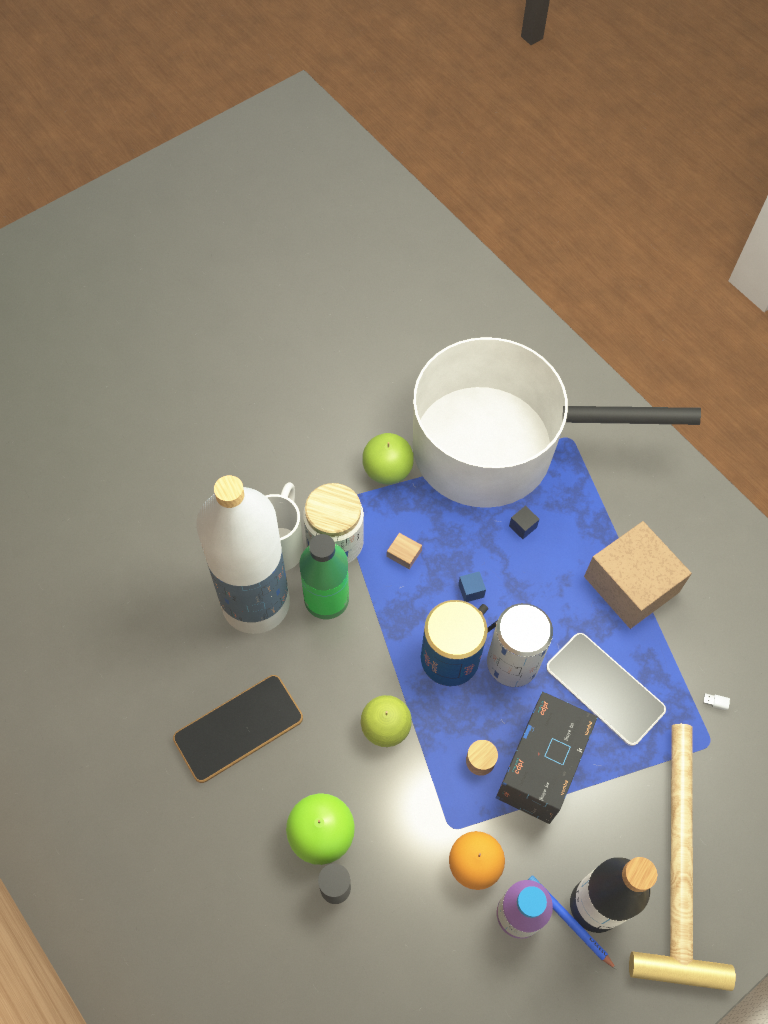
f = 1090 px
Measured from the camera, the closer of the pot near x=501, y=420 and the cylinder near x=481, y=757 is the cylinder.
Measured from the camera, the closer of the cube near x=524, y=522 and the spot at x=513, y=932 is the spot at x=513, y=932.
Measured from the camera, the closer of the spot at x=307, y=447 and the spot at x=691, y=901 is the spot at x=691, y=901.
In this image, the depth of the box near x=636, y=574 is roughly 1.4 m.
